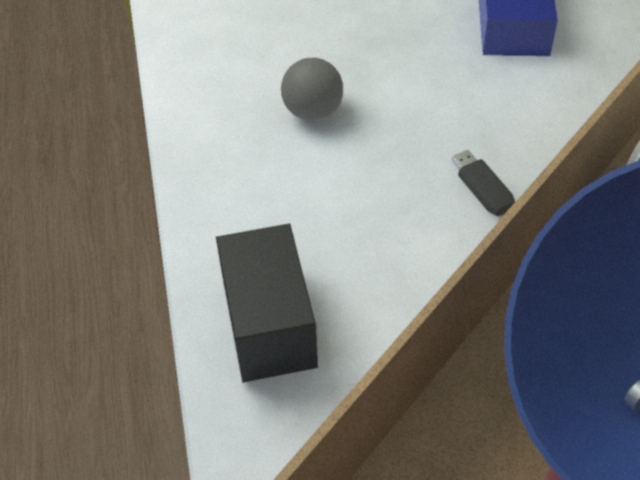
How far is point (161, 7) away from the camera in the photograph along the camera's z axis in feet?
2.360

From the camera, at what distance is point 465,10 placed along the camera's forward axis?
27.91 inches

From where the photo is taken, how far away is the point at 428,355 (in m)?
0.492

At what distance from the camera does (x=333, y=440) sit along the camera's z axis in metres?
0.436

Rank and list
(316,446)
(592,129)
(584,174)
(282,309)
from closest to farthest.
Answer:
(316,446), (282,309), (592,129), (584,174)

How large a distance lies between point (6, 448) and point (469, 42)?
3.249 feet

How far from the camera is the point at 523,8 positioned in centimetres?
66.1

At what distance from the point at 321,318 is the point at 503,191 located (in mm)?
135

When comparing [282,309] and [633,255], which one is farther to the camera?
[282,309]

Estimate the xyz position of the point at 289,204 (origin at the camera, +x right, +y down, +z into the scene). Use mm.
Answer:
(-18, -21, 601)

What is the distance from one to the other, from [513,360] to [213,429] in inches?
6.30

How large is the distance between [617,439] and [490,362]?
8.8 cm

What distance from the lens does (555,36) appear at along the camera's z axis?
0.689 meters

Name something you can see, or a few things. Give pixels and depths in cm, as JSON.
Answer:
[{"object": "ball", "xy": [312, 89], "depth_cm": 61.4}, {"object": "box", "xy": [267, 302], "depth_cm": 50.5}]

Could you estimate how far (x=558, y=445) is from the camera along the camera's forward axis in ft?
1.441

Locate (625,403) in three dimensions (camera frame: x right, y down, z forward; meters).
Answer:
(0.142, 0.076, 0.467)

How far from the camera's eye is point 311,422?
0.511 m

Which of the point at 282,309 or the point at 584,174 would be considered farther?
the point at 584,174
